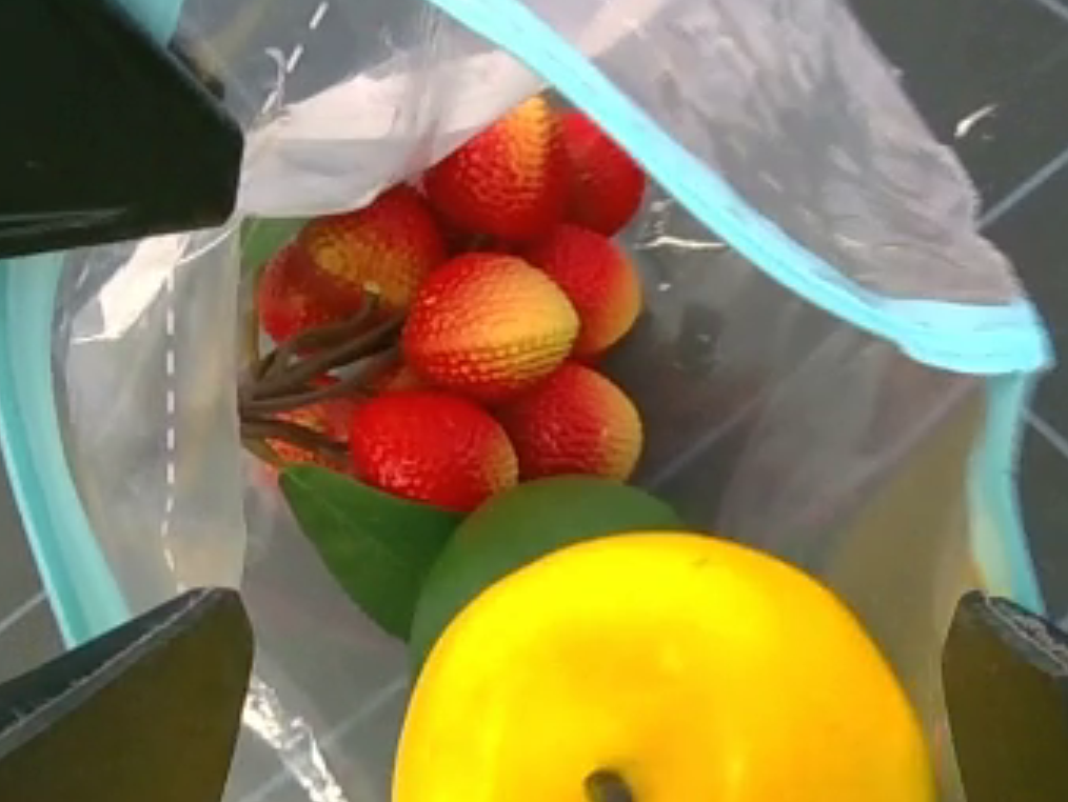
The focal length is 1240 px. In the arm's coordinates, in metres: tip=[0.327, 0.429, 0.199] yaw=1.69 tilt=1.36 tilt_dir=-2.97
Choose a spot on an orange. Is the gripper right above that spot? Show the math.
Orange: pixel (665, 784)
Going straight down, the gripper lands at: (632, 695)
Offset right in the picture ≈ 0.004 m
Offset up in the picture ≈ -0.013 m
Picture right, in the arm's axes = (cos(yaw), sin(yaw)) = (cos(1.69), sin(1.69)) = (-0.119, 0.993)
Picture up, in the arm's axes = (-sin(yaw), cos(yaw)) = (-0.993, -0.119)
Move = offset right · picture right + offset up · picture up = 0.004 · (-0.119, 0.993) + (-0.013) · (-0.993, -0.119) = (0.012, 0.006) m
New position = tip + move = (0.327, 0.429) + (0.012, 0.006) = (0.339, 0.435) m
Length of the move = √(0.012² + 0.006²) = 0.013 m
Lined up (within 0.02 m)? 0.013 < 0.02, so yes
